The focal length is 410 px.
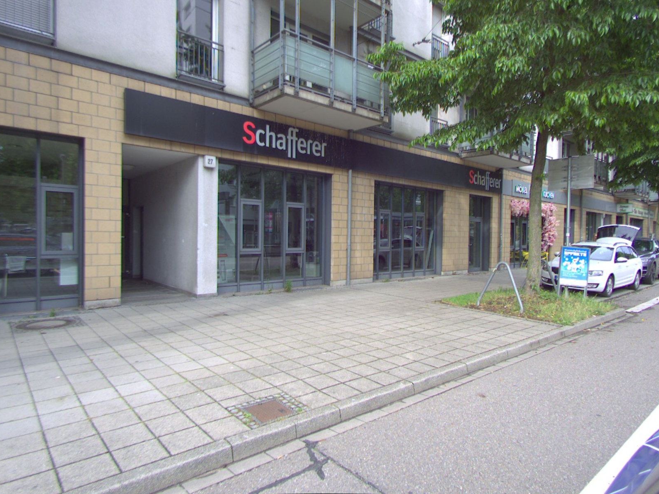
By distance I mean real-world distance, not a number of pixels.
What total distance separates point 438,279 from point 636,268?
19.9ft

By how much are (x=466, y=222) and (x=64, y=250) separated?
12.8 metres

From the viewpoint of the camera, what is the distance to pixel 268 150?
951 cm

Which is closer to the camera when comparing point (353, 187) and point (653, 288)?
point (353, 187)

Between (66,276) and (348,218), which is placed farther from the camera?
(348,218)

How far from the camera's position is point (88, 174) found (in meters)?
7.27

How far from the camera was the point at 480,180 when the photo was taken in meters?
15.8

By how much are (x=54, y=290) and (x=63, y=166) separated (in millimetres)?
2896

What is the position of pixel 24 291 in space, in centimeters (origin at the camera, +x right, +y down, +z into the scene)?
(-640, 90, 855)

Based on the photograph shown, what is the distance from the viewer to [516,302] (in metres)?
8.75

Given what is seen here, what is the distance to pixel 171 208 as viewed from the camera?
9.95m

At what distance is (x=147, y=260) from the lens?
11372 millimetres

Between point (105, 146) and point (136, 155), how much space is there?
4.77 ft

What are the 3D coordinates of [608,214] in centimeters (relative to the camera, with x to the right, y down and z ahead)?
(1874, -212, 2751)

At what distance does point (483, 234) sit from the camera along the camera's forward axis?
55.7 feet

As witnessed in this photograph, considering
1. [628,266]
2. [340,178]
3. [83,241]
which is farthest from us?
[628,266]

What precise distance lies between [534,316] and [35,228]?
29.9 ft

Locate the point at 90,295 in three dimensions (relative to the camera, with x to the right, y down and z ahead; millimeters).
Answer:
(-4296, 841, 7350)

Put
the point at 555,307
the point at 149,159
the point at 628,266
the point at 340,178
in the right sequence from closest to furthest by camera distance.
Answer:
1. the point at 555,307
2. the point at 149,159
3. the point at 340,178
4. the point at 628,266

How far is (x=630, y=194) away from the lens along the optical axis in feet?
90.6

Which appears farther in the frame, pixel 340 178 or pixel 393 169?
pixel 393 169

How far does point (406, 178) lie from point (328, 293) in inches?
206

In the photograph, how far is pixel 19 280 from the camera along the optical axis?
856 centimetres
